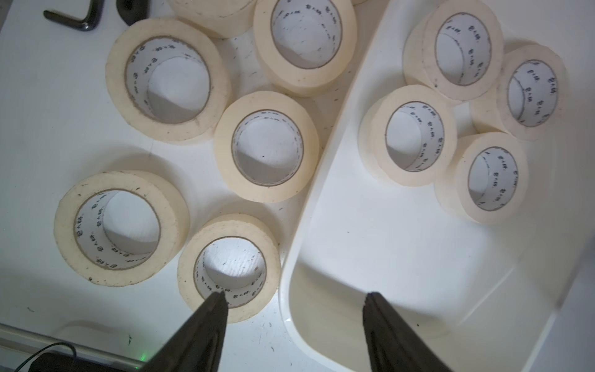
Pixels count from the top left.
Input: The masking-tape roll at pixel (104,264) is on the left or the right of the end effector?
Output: left
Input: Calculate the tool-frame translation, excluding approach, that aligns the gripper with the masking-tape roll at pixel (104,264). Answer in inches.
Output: left: 8.0 inches and down: 3.2 inches
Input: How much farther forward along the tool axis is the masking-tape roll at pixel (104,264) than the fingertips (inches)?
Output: 3.8 inches
